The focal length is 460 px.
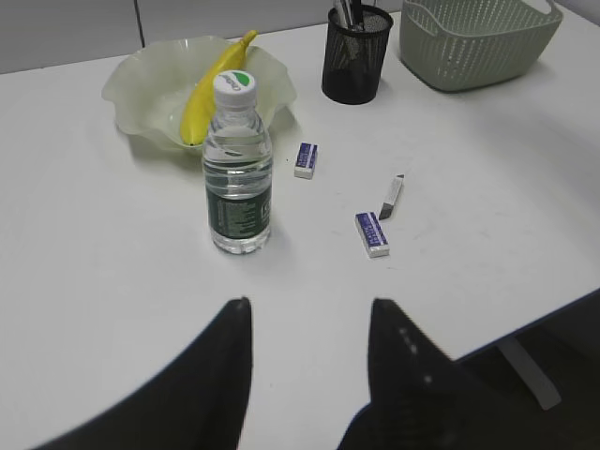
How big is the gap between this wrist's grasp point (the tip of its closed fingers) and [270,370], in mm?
264

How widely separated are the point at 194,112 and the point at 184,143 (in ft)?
0.130

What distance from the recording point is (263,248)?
17.55 inches

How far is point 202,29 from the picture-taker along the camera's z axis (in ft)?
2.264

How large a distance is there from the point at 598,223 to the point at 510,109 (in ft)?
0.680

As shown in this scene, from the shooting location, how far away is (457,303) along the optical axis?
42.0cm

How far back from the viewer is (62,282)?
1.331 ft

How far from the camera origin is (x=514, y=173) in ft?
1.791

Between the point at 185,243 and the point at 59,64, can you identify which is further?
the point at 59,64

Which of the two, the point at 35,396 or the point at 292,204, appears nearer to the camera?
the point at 35,396

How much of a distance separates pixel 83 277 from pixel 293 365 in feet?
0.658

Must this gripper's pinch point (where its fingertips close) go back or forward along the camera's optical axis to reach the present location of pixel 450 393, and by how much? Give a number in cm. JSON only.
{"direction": "back", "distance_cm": 4.5}

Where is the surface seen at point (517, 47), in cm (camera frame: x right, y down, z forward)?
(28.8, -21.1, 61.5)

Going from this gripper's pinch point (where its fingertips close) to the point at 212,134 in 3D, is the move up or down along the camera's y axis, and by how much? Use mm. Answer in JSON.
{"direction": "up", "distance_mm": 87}

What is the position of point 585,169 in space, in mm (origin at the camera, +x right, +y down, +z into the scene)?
(344, -45, 561)

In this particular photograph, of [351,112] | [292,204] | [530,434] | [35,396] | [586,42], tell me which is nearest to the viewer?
[530,434]

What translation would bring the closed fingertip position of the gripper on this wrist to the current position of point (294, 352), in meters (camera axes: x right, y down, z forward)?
(-0.007, 0.087, 0.257)

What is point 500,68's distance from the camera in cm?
63.7

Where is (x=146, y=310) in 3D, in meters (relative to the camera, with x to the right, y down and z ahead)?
(-0.130, 0.088, 0.393)

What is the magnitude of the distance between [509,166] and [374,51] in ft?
0.704

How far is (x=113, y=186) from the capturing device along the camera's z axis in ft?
1.600

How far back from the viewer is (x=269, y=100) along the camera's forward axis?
0.564 metres

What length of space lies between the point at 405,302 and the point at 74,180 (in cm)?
35.9

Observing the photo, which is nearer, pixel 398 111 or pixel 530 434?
pixel 530 434

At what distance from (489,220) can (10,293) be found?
1.512ft

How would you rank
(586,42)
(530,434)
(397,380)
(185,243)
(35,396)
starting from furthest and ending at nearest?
(586,42)
(185,243)
(35,396)
(397,380)
(530,434)

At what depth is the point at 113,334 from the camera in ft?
1.235
